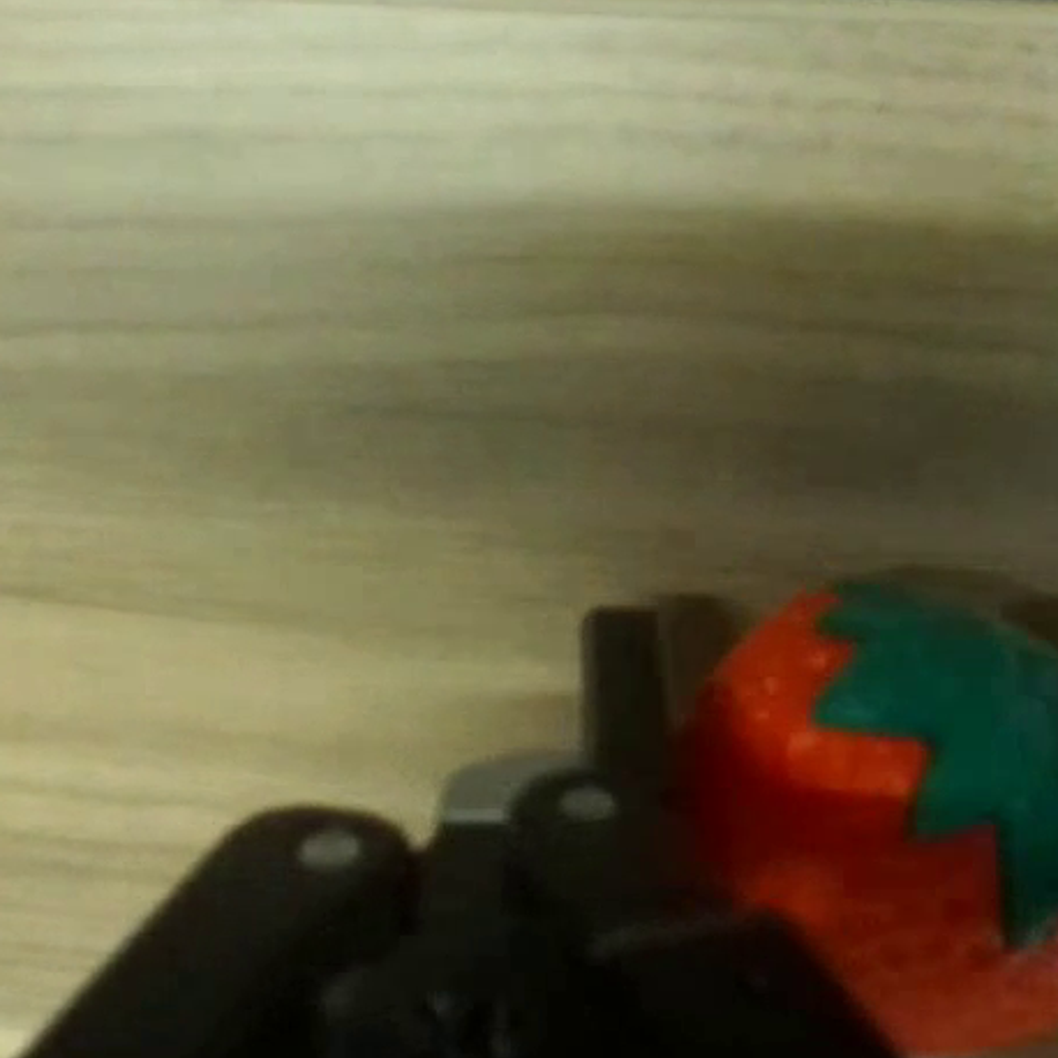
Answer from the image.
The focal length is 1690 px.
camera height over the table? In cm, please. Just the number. 17.2
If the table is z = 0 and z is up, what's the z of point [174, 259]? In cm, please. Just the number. 0.0
